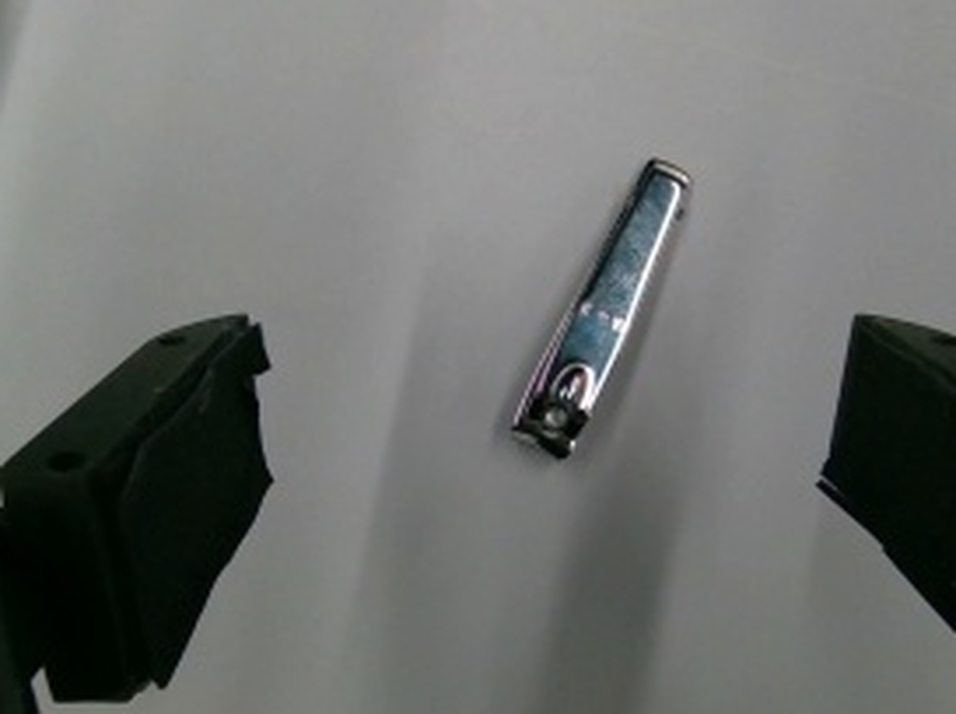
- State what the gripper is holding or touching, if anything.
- The gripper is open and isn't holding anything.
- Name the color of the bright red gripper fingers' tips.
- They're black, not red.
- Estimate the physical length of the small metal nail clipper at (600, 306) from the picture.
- about 5.7 centimeters
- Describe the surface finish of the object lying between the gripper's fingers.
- Shiny, reflective metal
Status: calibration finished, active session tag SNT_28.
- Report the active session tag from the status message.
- The active session tag is SNT_28.
